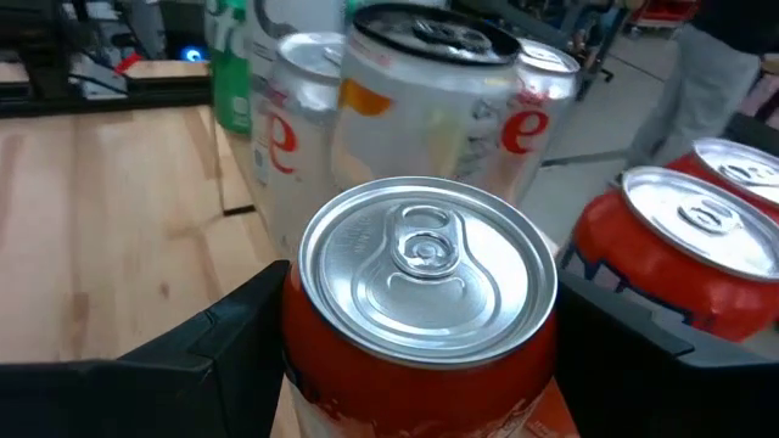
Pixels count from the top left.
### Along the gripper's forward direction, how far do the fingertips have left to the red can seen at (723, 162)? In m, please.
about 0.077 m

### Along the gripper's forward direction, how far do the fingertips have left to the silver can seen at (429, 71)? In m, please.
about 0.016 m

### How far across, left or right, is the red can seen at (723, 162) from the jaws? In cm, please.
right 13.9 cm

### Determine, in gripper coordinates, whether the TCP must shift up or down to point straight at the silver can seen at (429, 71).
up

